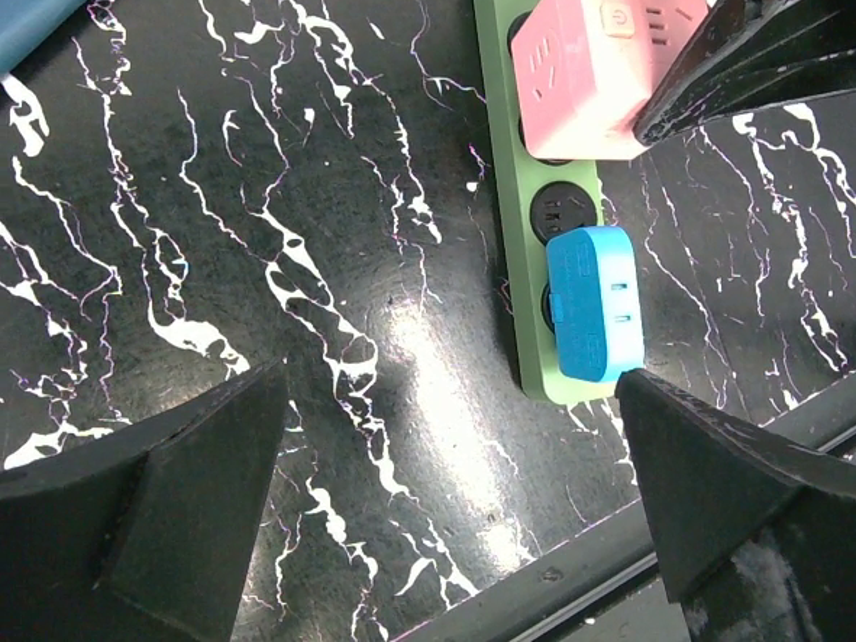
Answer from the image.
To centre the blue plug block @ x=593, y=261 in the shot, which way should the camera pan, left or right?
Right
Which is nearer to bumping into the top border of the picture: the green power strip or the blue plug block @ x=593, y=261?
The green power strip
